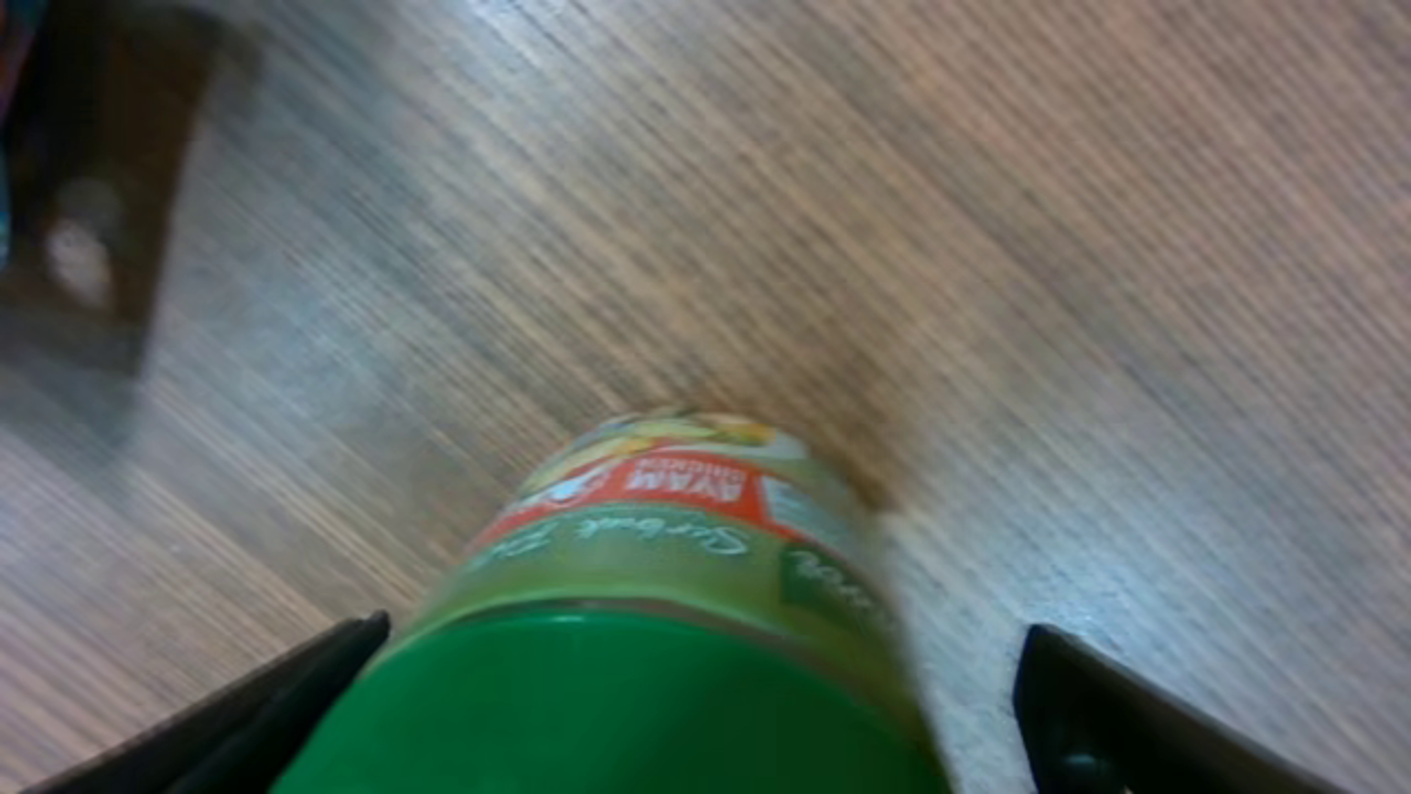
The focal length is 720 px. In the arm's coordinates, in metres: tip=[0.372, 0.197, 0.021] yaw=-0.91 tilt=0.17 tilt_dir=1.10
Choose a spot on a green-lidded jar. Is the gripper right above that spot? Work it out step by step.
Green-lidded jar: at (649, 647)
Going straight down, the gripper lands at: (712, 542)
Error right in the picture ≈ -0.002 m
Error up in the picture ≈ 0.024 m (as if seen from straight overhead; perspective puts the point's pixel below the landing spot)
Picture right, in the arm's axes = (cos(yaw), sin(yaw)) = (cos(-0.91), sin(-0.91)) = (0.614, -0.790)
Picture up, in the arm's axes = (-sin(yaw), cos(yaw)) = (0.790, 0.614)
Move = error right × picture right + error up × picture up = -0.002 × (0.614, -0.790) + 0.024 × (0.790, 0.614) = (0.018, 0.016) m
Target = tip + move = (0.372, 0.197) + (0.018, 0.016) = (0.390, 0.213) m
Distance to move = √(0.018² + 0.016²) = 0.024 m
Lined up (within 0.02 m)? 0.024 ≥ 0.02, so no
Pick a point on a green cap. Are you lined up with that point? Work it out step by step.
Green cap: at (596, 702)
Going straight down, the gripper lands at: (712, 542)
Error right in the picture ≈ -0.005 m
Error up in the picture ≈ 0.023 m (as if seen from straight overhead; perspective puts the point's pixel below the landing spot)
Picture right, in the arm's axes = (cos(yaw), sin(yaw)) = (cos(-0.91), sin(-0.91)) = (0.614, -0.790)
Picture up, in the arm's axes = (-sin(yaw), cos(yaw)) = (0.790, 0.614)
Move = error right × picture right + error up × picture up = -0.005 × (0.614, -0.790) + 0.023 × (0.790, 0.614) = (0.015, 0.018) m
Target = tip + move = (0.372, 0.197) + (0.015, 0.018) = (0.387, 0.215) m
Distance to move = √(0.015² + 0.018²) = 0.023 m
Lined up (within 0.02 m)? 0.023 ≥ 0.02, so no
